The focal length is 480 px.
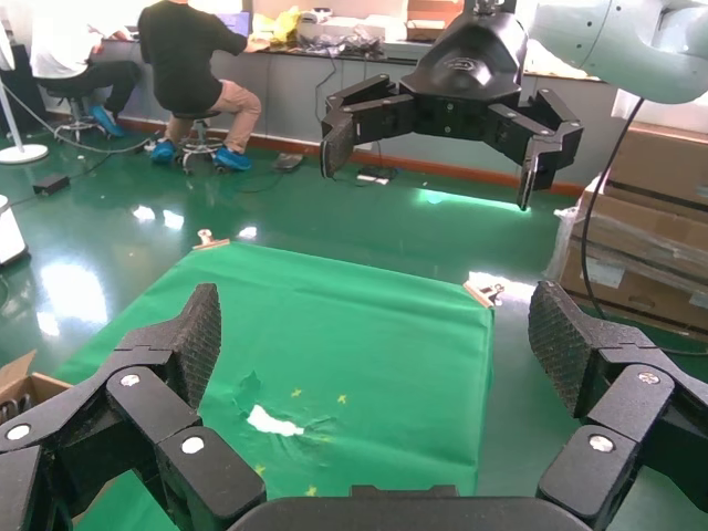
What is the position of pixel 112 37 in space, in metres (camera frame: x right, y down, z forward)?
(-1.986, -1.878, 3.913)

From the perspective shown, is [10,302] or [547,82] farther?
[547,82]

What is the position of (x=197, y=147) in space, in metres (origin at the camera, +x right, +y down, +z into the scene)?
(-1.188, -0.894, 3.637)

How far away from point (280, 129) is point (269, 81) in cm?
38.3

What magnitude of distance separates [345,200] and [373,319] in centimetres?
237.6

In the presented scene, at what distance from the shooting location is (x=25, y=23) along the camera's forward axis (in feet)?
12.156

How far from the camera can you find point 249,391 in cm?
65.9

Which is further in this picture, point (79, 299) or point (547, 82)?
point (547, 82)

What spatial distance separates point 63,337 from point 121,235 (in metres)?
0.881

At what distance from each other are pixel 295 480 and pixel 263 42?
3.722 meters

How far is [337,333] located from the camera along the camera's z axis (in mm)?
767

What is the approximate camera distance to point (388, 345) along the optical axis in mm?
751

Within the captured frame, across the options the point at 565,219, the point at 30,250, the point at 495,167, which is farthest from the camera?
the point at 495,167

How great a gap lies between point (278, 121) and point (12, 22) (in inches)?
86.65

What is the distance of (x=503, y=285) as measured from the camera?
2.360 m

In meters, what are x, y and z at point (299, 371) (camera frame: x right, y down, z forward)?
(-0.079, 0.153, 0.693)

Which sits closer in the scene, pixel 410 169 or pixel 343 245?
pixel 343 245

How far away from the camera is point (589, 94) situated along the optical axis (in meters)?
2.786

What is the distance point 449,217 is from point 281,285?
87.82 inches

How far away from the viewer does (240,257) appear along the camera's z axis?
0.935 meters

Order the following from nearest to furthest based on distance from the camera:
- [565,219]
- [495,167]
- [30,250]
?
[565,219]
[30,250]
[495,167]

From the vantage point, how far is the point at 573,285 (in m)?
2.091

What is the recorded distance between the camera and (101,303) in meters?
2.203
